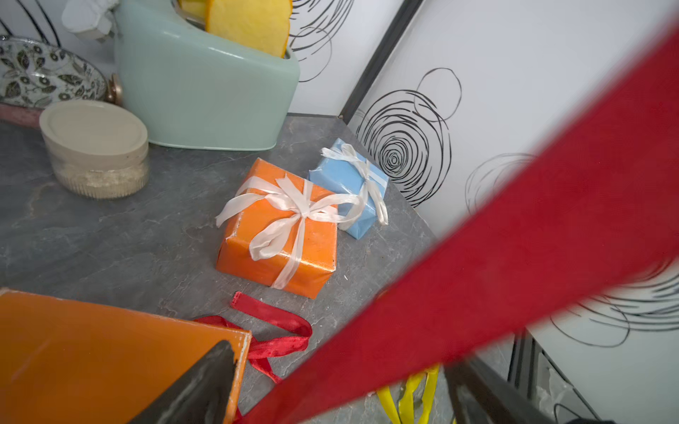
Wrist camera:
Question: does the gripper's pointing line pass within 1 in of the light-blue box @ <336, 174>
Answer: no

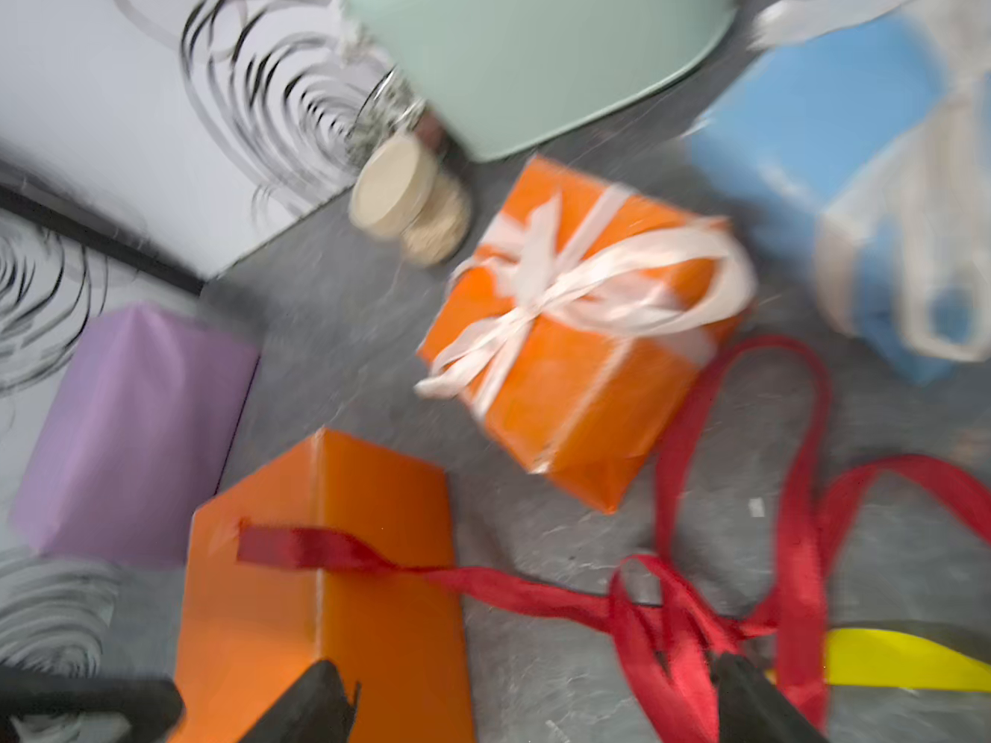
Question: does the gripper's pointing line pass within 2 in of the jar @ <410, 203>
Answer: no

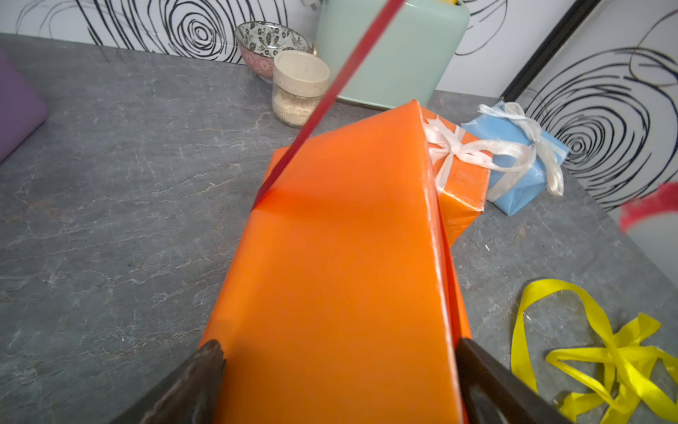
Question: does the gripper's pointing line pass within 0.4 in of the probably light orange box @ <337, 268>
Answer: no

